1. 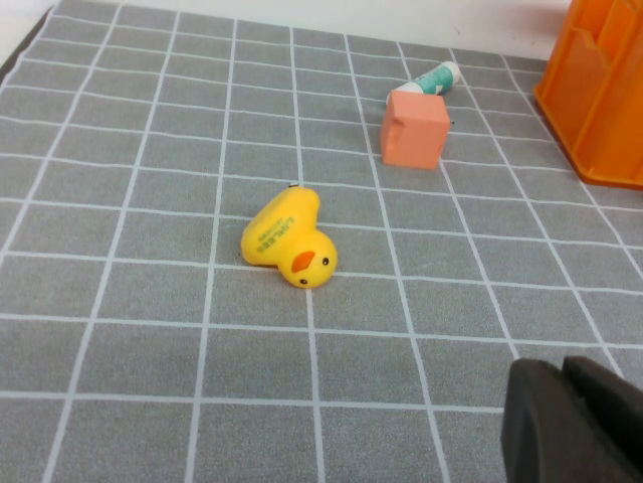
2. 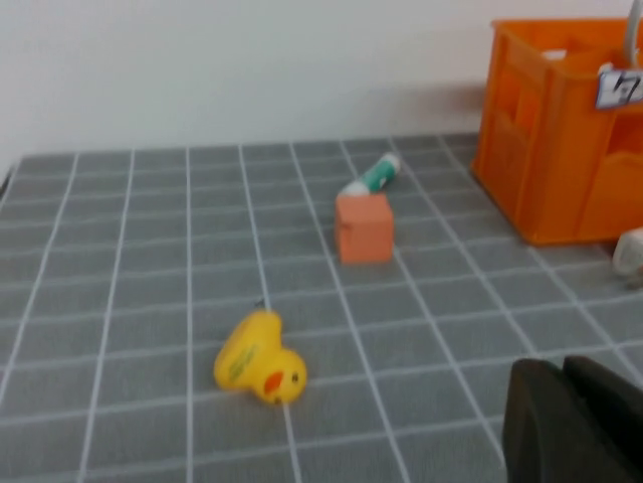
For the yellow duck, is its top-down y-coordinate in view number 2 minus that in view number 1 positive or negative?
Positive.
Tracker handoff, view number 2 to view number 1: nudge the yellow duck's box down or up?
Up.
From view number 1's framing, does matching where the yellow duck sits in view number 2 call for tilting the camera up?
Yes.
